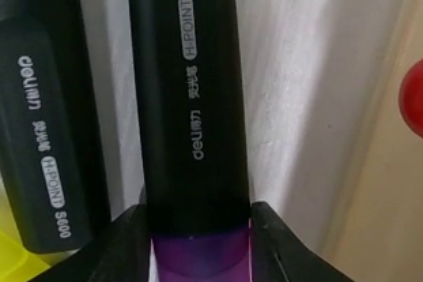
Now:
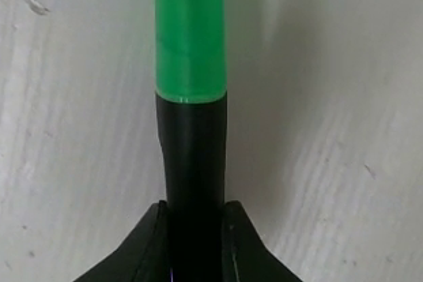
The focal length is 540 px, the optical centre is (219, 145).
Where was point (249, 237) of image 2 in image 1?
on the gripper
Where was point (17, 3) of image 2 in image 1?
out of view
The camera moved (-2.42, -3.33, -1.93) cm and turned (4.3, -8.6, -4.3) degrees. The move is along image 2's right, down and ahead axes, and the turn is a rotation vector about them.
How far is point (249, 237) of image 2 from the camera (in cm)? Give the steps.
Same point in image 1: it moves with the camera, so can't triangulate
Depth ≈ 11.3 cm
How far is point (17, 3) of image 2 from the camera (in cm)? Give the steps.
Same point in image 1: out of view, so can't triangulate
Depth ≈ 13.7 cm
